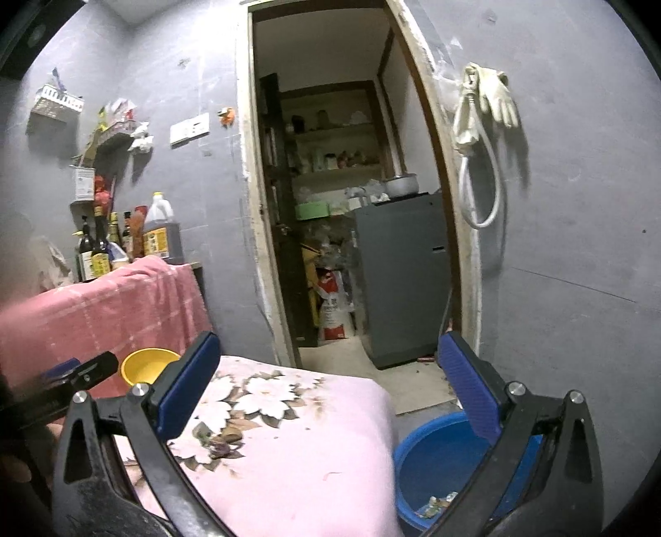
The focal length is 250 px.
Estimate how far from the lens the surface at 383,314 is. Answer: I'd say 119.7cm.
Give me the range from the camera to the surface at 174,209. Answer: I'd estimate 79.1cm.
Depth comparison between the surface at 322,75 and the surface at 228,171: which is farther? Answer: the surface at 322,75
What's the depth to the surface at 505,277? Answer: The camera is 74.3cm from the surface at 505,277.
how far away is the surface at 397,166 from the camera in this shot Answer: It's 187.6cm away.
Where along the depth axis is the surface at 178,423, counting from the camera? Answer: It's 6.3cm away.
